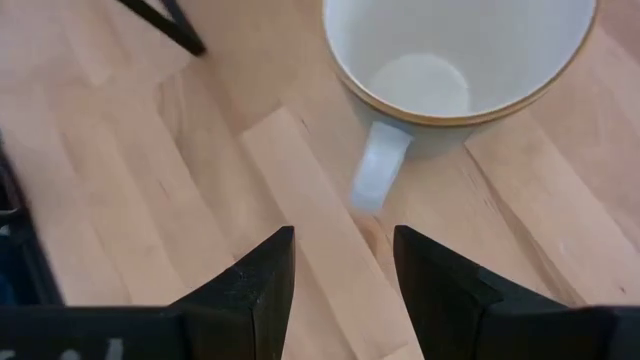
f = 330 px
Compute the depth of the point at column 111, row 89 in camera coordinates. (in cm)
28.2 cm
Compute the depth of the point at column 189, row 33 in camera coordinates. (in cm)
27.0 cm
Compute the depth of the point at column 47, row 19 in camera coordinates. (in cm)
30.6 cm
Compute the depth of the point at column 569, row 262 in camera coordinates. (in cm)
20.4 cm
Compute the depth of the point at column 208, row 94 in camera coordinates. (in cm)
26.2 cm
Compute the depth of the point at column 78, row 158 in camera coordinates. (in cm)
28.1 cm
